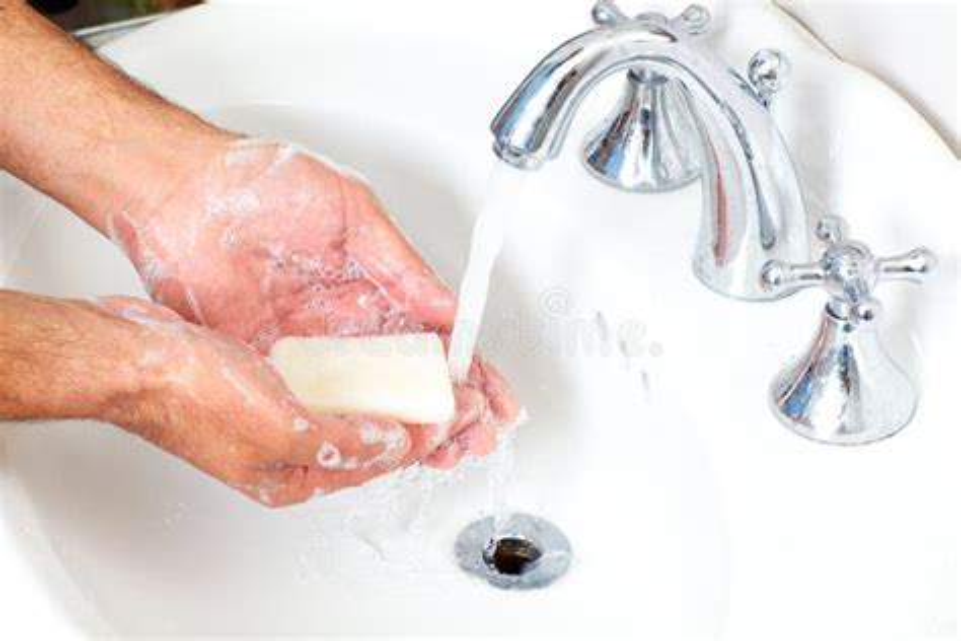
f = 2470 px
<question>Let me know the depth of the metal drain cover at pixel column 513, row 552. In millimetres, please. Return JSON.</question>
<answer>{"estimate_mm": 1219}</answer>
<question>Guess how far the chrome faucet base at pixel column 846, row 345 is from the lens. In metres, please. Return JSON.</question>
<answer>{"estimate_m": 1.099}</answer>
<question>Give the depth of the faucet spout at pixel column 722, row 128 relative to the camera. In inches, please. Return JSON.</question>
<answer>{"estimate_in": 44.6}</answer>
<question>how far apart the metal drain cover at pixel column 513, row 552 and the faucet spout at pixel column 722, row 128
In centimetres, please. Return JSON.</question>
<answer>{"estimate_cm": 23.9}</answer>
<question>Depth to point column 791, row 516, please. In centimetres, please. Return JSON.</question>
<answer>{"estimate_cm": 108.1}</answer>
